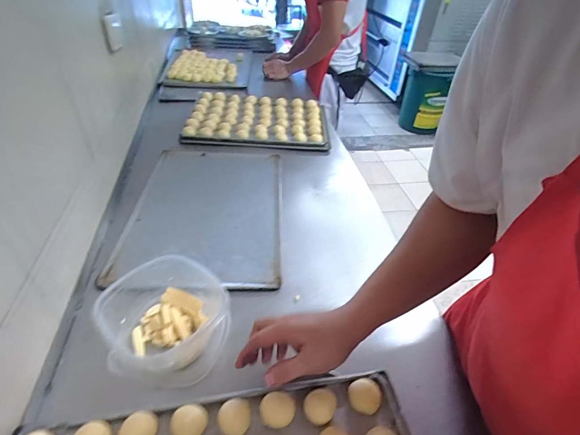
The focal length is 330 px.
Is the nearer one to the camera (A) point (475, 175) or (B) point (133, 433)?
(A) point (475, 175)

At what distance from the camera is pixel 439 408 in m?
0.451

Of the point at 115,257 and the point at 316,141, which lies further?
the point at 316,141

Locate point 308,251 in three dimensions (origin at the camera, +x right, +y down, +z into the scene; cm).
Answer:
(3.8, 7.0, 68.4)

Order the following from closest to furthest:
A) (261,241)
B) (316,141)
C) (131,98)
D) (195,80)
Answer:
(261,241) < (316,141) < (131,98) < (195,80)

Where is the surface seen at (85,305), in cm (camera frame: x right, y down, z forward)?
(-34.5, 14.9, 55.9)

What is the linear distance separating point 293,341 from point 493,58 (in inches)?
13.17

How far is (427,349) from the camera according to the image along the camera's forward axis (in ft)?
1.716

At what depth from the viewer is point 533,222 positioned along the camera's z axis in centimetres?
21.8

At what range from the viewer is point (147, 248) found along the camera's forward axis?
669mm

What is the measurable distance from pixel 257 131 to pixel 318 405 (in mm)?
816

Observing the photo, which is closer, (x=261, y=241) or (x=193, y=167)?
(x=261, y=241)

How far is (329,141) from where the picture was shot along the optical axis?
3.345 ft

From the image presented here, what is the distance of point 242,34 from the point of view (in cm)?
189.4

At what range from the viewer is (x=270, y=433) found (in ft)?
1.268

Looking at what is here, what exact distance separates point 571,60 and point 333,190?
0.662 meters

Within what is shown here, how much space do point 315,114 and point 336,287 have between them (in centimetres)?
74.0

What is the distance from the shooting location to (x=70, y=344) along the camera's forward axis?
506 mm

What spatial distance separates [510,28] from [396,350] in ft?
1.473

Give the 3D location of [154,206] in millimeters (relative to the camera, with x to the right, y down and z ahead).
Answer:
(-313, -26, 767)

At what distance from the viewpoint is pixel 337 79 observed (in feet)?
4.744

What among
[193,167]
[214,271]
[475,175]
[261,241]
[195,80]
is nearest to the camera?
[475,175]

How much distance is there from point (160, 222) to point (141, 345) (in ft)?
0.985
